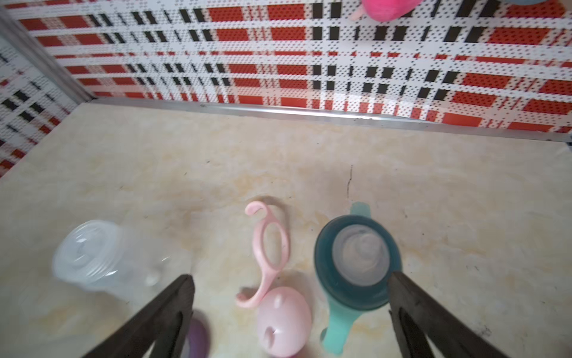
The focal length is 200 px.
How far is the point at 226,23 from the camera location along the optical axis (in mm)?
390

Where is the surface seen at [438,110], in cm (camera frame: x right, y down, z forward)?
(32.8, -13.3, 43.5)

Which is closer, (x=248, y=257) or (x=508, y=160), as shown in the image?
(x=248, y=257)

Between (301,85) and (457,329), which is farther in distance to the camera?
(301,85)

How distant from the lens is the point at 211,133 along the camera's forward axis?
462 millimetres

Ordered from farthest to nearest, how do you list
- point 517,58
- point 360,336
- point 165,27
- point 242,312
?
point 165,27
point 517,58
point 242,312
point 360,336

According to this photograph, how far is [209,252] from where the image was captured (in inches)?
12.48

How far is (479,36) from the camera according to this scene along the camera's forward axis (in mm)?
322

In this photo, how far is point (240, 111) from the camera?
512 millimetres

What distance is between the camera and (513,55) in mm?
331

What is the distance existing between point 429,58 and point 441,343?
1.457 feet

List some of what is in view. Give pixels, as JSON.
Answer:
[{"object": "collar", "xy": [356, 263]}]

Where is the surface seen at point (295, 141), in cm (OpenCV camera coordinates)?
(1.6, -6.8, 43.0)

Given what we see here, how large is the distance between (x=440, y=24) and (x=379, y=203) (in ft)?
0.942

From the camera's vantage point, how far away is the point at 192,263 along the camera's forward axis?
0.310 m

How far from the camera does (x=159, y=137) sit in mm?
470

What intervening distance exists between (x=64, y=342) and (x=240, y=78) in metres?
0.517

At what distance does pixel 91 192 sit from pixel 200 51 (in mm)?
355
